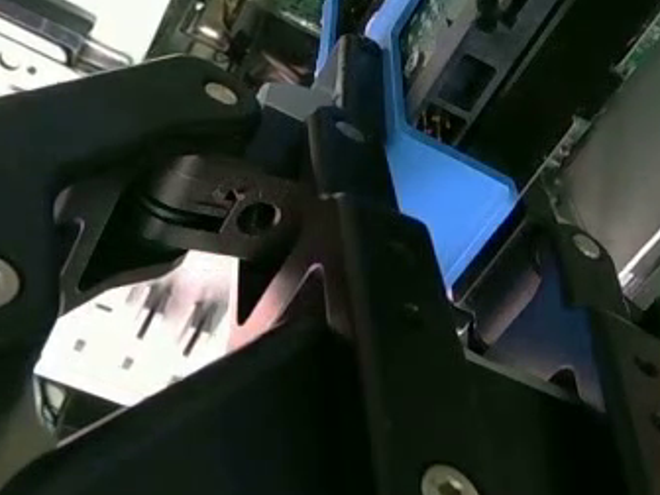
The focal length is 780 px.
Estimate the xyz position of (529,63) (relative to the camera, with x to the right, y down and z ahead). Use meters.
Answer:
(0.034, -0.032, 0.130)

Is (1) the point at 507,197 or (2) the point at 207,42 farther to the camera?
(2) the point at 207,42

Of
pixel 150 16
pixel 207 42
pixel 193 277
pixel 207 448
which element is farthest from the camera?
pixel 193 277

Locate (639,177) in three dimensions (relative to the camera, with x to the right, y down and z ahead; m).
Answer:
(0.160, -0.036, 0.392)

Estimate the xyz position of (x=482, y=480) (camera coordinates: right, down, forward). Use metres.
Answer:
(0.014, 0.021, 0.071)

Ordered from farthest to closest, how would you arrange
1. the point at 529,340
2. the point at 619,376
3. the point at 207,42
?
the point at 207,42, the point at 529,340, the point at 619,376

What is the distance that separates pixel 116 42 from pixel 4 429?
0.858 feet

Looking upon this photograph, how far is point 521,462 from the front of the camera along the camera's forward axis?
0.270 ft

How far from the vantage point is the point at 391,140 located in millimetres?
129

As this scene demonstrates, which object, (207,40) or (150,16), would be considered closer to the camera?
(150,16)

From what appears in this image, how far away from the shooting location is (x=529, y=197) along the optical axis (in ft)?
0.452

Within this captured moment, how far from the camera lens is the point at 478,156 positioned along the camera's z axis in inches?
5.46

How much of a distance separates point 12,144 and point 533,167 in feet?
0.294

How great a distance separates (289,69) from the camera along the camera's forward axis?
14.54 inches

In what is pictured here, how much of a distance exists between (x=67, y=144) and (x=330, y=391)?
0.040 metres

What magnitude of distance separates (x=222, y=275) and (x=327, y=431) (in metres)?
0.503

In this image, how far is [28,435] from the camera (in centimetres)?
7.3

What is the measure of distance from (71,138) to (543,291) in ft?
0.235

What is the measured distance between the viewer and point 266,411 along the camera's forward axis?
0.076 metres

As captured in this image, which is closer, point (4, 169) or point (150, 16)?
point (4, 169)

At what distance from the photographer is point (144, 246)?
0.106m

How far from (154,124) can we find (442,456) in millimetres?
54

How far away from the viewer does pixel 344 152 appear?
11.1 centimetres
